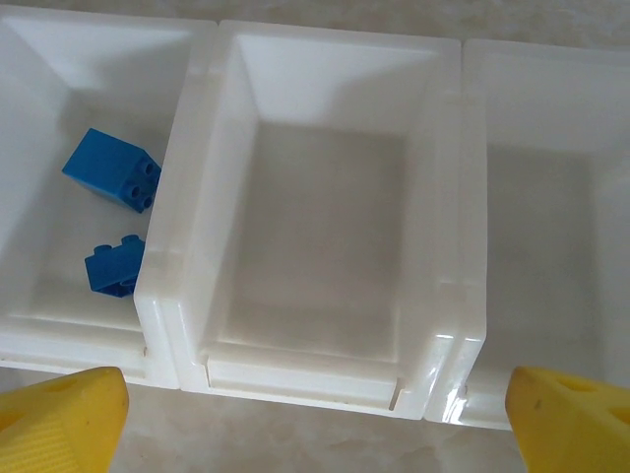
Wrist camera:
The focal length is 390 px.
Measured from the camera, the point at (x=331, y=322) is 23 centimetres away.
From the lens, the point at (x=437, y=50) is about 19 centimetres away.
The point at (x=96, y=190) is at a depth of 23 centimetres.
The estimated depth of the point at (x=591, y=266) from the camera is 23 centimetres.
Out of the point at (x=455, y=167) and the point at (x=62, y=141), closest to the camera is the point at (x=455, y=167).
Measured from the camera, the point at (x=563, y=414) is 7 centimetres away.
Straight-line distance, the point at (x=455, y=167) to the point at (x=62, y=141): 24 centimetres.
